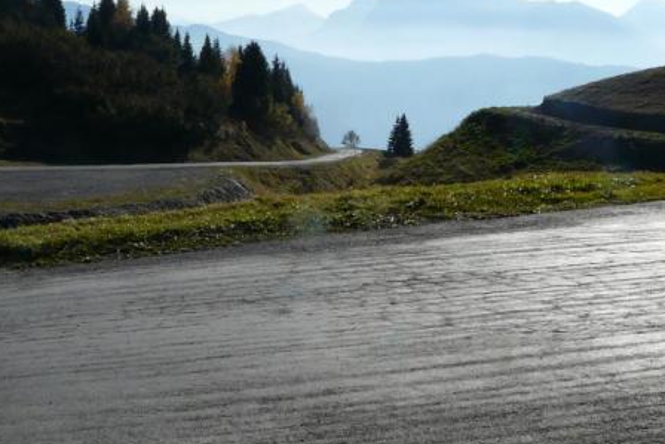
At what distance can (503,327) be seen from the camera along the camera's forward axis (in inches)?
335

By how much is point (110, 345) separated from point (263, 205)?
32.6ft

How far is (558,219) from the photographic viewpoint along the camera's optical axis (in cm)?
1494

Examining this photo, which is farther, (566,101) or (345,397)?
(566,101)

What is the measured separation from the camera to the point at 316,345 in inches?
325

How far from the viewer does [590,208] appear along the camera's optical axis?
15955mm

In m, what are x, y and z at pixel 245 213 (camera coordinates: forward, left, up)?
(16.58, 1.66, 0.17)

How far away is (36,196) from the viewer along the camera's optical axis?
3103 centimetres

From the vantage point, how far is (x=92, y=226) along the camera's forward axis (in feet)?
51.0

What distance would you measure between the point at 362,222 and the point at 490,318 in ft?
22.2

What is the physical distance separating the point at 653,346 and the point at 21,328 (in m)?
6.30

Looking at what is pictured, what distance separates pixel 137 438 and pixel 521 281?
222 inches

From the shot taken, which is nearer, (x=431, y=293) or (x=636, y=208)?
(x=431, y=293)

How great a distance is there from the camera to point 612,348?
7765mm

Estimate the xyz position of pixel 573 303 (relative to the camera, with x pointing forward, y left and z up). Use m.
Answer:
(9.30, -2.45, -0.83)

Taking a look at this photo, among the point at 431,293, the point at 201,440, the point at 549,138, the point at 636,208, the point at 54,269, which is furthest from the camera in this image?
the point at 549,138

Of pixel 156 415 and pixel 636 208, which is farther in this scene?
pixel 636 208

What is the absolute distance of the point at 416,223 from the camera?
50.0 feet

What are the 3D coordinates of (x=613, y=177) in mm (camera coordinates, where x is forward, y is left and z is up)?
(20227, -6234, 1005)

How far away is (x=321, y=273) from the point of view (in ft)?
37.7

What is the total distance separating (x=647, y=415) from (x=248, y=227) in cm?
942

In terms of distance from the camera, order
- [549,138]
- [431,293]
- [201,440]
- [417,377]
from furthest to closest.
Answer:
[549,138]
[431,293]
[417,377]
[201,440]

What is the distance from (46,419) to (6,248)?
25.5 ft
